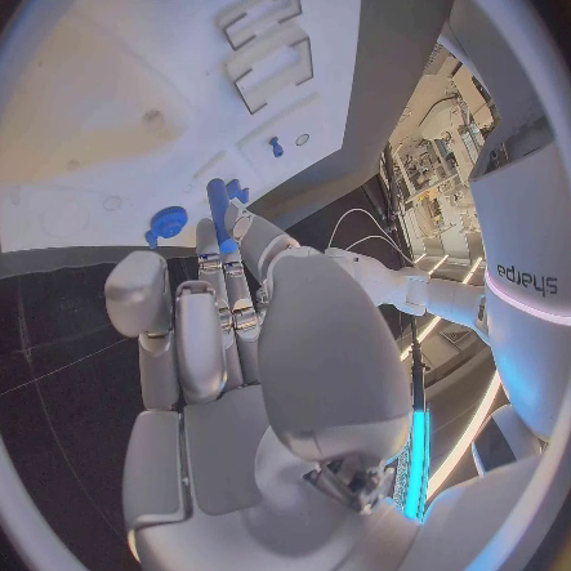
90mm — is point (304, 93) closer than that to the camera?
nope

Depth to point (293, 172), please. (in mm)
317

Which one is closer up, point (317, 221) or point (387, 282)?
point (387, 282)

